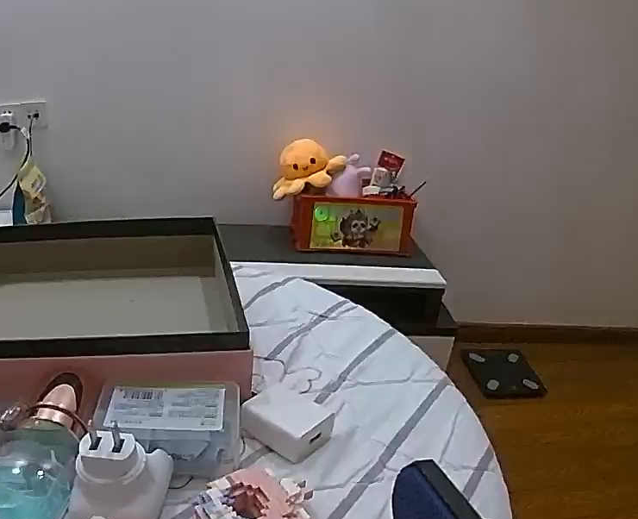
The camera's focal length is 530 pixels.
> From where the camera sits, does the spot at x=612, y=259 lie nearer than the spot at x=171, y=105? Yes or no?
No.
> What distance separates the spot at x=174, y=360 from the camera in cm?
33 centimeters.
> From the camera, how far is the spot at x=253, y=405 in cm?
33 centimeters.
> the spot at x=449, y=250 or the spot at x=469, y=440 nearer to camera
The spot at x=469, y=440.
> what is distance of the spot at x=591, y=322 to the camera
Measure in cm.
199 centimeters.
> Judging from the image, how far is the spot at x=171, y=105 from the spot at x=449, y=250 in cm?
100 centimeters.
